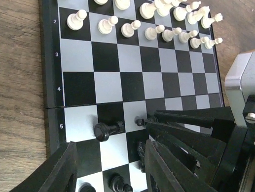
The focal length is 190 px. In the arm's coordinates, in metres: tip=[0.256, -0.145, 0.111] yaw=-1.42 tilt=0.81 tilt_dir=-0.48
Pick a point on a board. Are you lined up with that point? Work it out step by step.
Board: pixel (113, 85)
Where the gripper would land if it went straight down: (59, 138)
Offset right in the image ≈ 0.055 m
Offset up in the image ≈ 0.051 m
Image right, in the arm's axes = (cos(yaw), sin(yaw)) = (cos(-1.42), sin(-1.42)) = (0.150, -0.989)
Image up, in the arm's axes = (-sin(yaw), cos(yaw)) = (0.989, 0.150)
Move = offset right * image right + offset up * image up = 0.055 * (0.150, -0.989) + 0.051 * (0.989, 0.150) = (0.059, -0.047) m
Goal = tip + move = (0.256, -0.145) + (0.059, -0.047) = (0.315, -0.192) m
Length of the move = sqrt(0.059^2 + (-0.047)^2) = 0.075 m
Lined up (within 0.02 m)? 0.075 >= 0.02, so no
